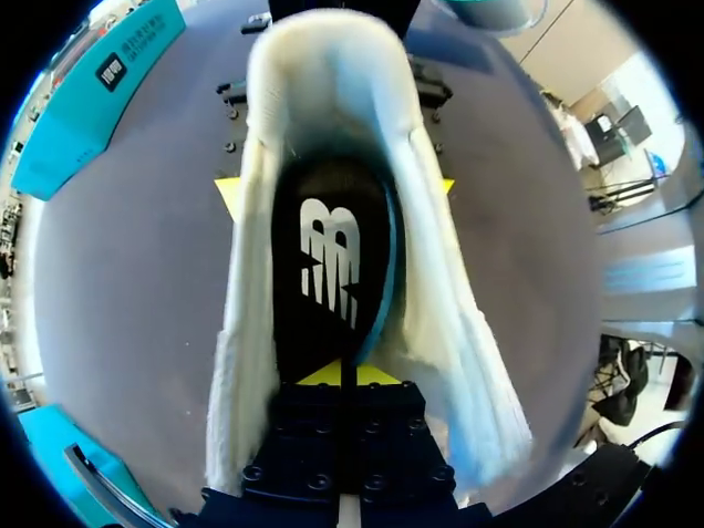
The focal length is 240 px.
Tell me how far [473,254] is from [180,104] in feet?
1.051

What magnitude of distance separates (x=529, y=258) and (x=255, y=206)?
210mm

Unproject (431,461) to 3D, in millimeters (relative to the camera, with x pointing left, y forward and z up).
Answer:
(-23, 46, -56)

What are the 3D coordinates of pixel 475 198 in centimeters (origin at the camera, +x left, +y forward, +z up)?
(-9.9, 16.4, 5.3)

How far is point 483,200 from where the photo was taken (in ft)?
0.540

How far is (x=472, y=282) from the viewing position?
0.509 ft

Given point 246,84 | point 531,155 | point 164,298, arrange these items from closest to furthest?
1. point 246,84
2. point 164,298
3. point 531,155

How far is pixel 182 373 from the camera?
0.128m

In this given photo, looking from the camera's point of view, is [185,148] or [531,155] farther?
[531,155]

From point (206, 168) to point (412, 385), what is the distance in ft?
0.656

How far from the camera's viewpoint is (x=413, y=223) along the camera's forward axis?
7.7 cm

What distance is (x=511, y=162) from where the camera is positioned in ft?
0.572

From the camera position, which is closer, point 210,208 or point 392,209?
point 392,209

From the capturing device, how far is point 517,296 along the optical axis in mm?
157

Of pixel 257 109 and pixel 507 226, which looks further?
pixel 507 226

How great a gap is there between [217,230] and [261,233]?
0.103 meters

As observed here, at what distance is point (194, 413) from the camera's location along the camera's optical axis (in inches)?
4.89

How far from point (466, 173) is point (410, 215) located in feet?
0.426

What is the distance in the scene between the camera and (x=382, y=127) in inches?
2.58

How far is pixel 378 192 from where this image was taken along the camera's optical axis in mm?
98

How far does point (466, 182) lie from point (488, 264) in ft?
0.222

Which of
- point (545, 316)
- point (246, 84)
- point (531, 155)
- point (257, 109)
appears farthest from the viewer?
point (531, 155)

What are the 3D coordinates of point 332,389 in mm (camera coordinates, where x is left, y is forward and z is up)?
(7, 81, -48)
